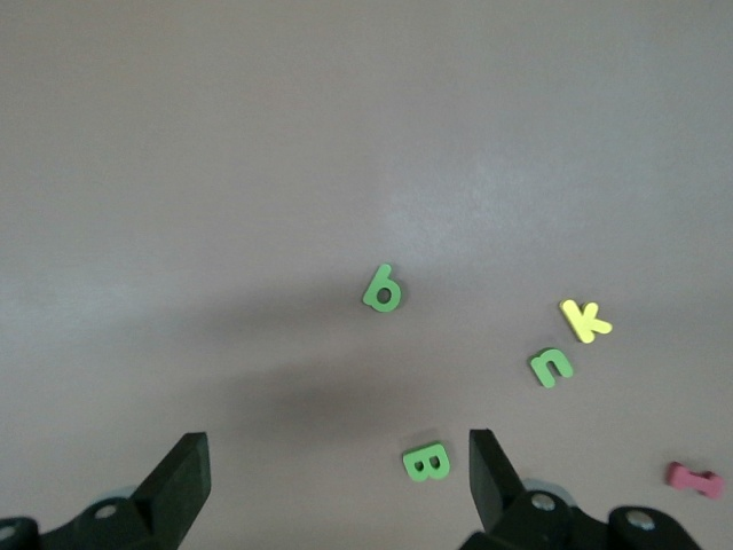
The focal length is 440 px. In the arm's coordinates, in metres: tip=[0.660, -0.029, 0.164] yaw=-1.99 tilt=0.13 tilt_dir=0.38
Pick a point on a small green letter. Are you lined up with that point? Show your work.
Small green letter: at (426, 461)
Going straight down, the gripper lands at: (372, 352)
Error right in the picture ~ 0.039 m
Error up in the picture ~ -0.079 m
Picture right, in the arm's axes = (cos(yaw), sin(yaw)) = (cos(-1.99), sin(-1.99)) = (-0.407, -0.913)
Picture up, in the arm's axes = (-sin(yaw), cos(yaw)) = (0.913, -0.407)
Move = error right * picture right + error up * picture up = 0.039 * (-0.407, -0.913) + (-0.079) * (0.913, -0.407) = (-0.088, -0.003) m
Goal = tip + move = (0.660, -0.029) + (-0.088, -0.003) = (0.572, -0.032) m
Distance to move = sqrt((-0.088)**2 + (-0.003)**2) = 0.088 m
Lined up (within 0.02 m)? 0.088 >= 0.02, so no
